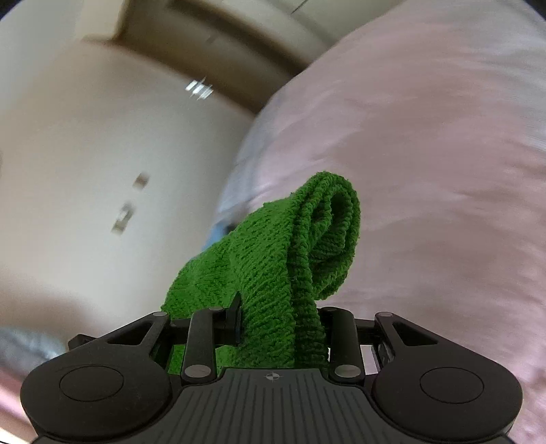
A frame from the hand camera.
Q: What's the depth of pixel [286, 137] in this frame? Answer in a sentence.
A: Pixel [286, 137] is at a depth of 0.858 m.
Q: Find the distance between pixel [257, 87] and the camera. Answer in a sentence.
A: Looking through the camera, pixel [257, 87] is about 2.647 m away.
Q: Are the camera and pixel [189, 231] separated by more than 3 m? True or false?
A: False.
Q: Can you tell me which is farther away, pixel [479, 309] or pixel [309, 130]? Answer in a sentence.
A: For pixel [479, 309] versus pixel [309, 130], the deeper object is pixel [309, 130].
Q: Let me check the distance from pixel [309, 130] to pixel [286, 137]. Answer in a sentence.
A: In the real scene, pixel [309, 130] and pixel [286, 137] are separated by 0.136 m, point to point.
